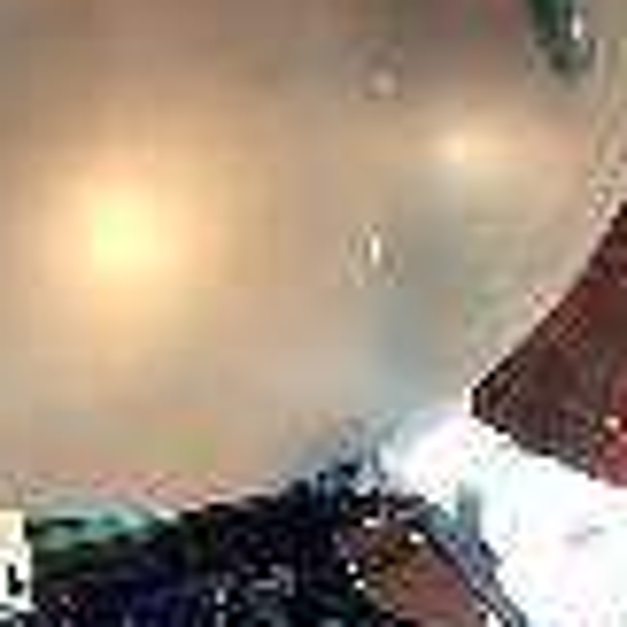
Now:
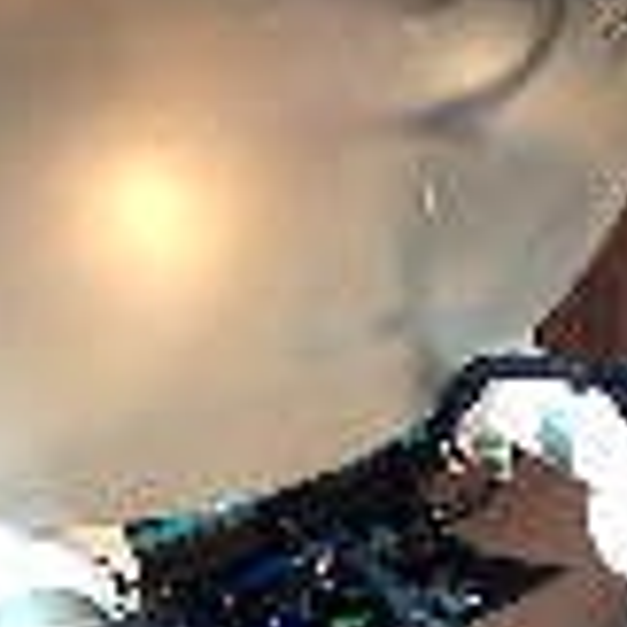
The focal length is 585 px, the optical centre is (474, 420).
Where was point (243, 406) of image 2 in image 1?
[164, 416]
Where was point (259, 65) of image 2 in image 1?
[239, 85]
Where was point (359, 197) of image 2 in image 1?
[314, 230]
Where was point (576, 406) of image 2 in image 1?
[505, 473]
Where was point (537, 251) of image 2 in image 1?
[486, 312]
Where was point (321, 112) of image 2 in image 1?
[290, 141]
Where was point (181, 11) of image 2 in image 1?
[176, 19]
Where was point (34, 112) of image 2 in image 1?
[18, 86]
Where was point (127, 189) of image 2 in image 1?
[89, 179]
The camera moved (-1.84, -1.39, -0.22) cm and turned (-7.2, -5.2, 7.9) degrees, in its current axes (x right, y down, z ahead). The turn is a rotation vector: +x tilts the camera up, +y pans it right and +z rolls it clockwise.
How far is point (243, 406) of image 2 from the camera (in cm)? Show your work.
In image 1: (164, 416)
Lens distortion: too large to triangulate
Depth ≈ 38.0 cm
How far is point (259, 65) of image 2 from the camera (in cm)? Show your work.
In image 1: (239, 85)
Lens distortion: too large to triangulate
Depth ≈ 30.0 cm
